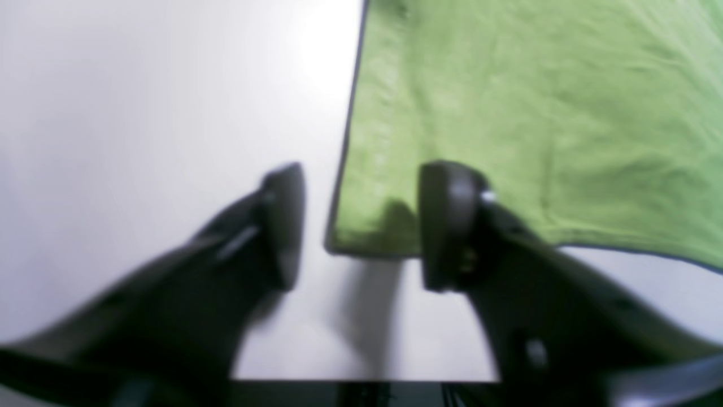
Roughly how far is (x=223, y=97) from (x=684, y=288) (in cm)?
27.2

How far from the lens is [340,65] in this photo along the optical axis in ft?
0.44

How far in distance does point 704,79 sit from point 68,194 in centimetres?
32.6

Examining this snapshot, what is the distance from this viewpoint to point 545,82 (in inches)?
6.19

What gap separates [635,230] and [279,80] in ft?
0.66

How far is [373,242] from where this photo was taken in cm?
13.7

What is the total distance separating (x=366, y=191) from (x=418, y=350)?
79mm

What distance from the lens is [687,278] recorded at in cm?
18.0

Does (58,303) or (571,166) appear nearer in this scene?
(58,303)

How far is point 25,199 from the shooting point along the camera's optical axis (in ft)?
0.36

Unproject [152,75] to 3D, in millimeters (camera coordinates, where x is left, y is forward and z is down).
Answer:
(84, 119, -51)

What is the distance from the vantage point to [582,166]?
0.16 meters

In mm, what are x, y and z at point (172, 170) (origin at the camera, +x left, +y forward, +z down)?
(78, 122, -14)

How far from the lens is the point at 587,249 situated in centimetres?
16.5

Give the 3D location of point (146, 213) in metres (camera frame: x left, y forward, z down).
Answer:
(0.088, 0.121, 0.003)

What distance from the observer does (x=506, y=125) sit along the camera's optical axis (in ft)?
0.51

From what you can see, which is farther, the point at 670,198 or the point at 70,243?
the point at 670,198

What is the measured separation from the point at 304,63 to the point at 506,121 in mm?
102

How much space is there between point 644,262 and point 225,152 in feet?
0.75

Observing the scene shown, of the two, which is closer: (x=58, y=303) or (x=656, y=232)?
(x=58, y=303)

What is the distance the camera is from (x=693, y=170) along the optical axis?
17.6cm
